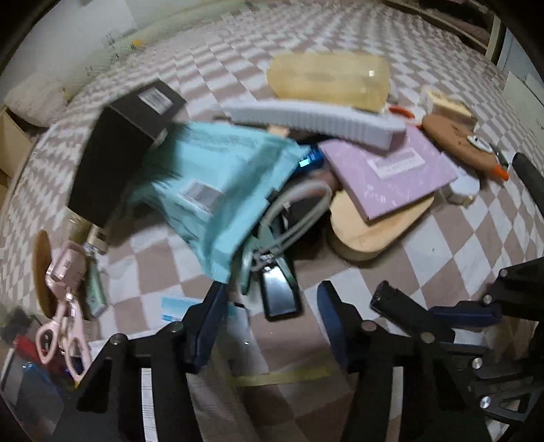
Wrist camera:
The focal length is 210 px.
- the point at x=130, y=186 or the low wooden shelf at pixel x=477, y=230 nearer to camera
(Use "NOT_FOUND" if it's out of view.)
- NOT_FOUND
- Work out how far the point at x=227, y=397 is from the camera's viewpoint. No need to be exact.
- Maybe 3 in.
- How far away does the point at x=99, y=218 sit from the point where this was shot? No need to be exact.
- I'd estimate 5 in.
- How far is the black box at pixel x=116, y=159 from me, looking through this camera? No need to be exact. (Use "NOT_FOUND" if it's out of view.)
- 4 in.
